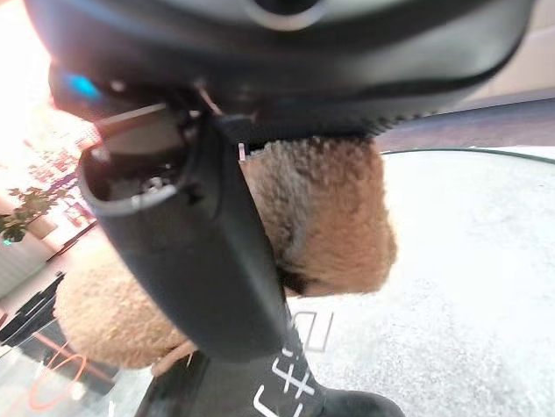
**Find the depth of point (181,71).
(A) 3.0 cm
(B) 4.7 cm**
(B)

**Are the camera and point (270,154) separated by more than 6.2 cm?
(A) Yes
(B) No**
(A)

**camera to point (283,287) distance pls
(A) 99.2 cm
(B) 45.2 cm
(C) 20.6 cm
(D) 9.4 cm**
(D)

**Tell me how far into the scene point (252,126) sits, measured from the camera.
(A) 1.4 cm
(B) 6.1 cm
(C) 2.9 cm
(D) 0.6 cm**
(B)

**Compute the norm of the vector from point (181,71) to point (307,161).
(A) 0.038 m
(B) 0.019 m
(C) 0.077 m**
(A)

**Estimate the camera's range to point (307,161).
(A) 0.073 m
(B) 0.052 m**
(A)

